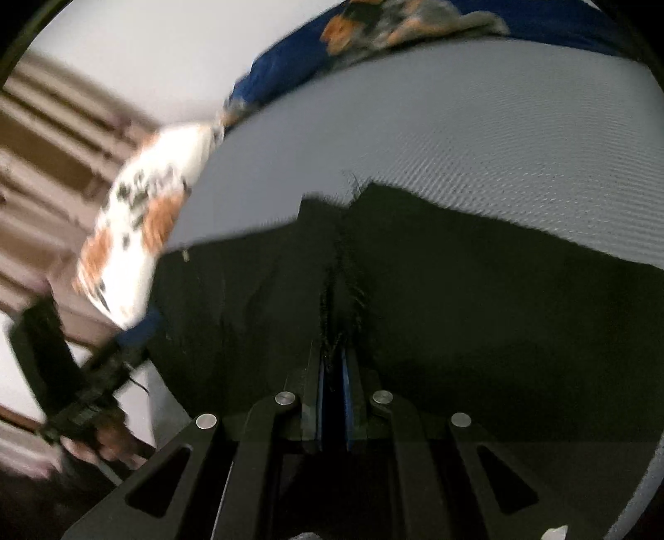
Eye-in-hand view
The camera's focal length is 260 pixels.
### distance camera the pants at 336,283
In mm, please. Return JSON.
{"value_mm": 158}

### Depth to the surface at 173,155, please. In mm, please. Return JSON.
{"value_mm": 550}

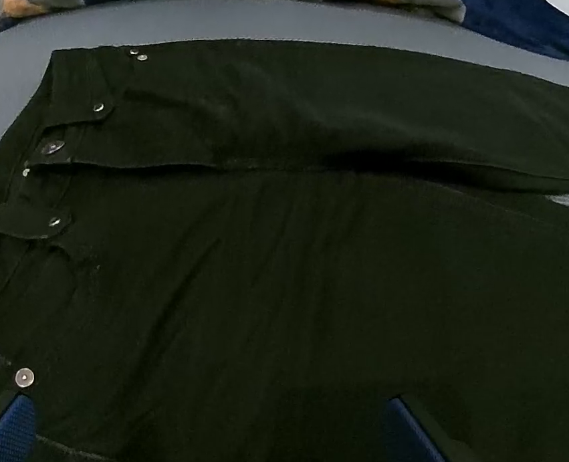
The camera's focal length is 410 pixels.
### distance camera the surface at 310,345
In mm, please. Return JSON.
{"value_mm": 218}

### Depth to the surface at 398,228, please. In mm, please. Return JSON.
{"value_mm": 273}

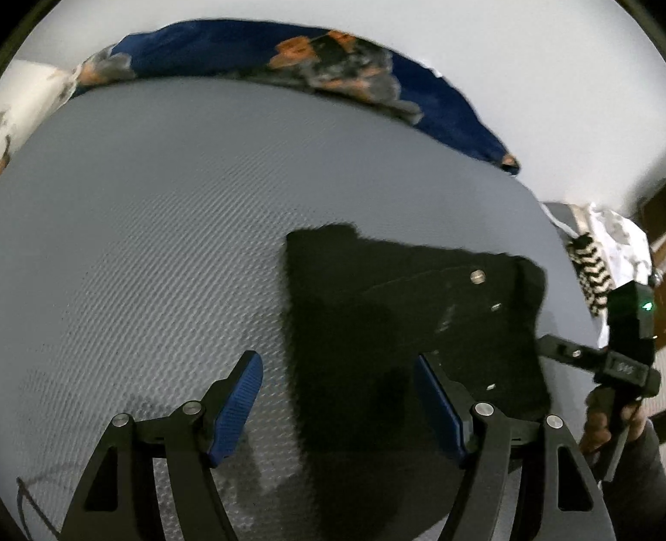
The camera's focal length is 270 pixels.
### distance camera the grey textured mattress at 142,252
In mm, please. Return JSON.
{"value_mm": 156}

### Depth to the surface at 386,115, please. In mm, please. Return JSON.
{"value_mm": 428}

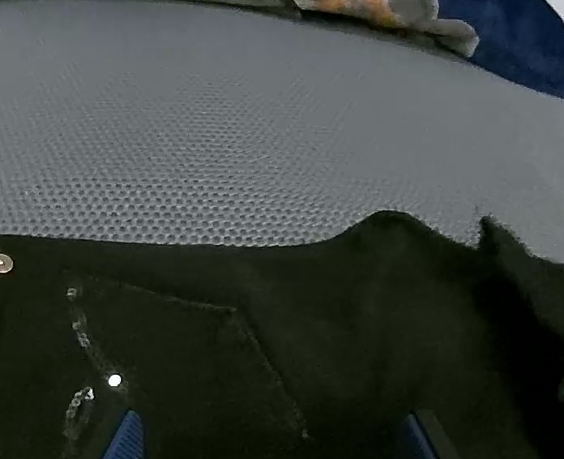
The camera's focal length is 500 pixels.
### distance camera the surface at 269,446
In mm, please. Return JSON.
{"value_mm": 160}

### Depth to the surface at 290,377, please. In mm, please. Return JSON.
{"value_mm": 182}

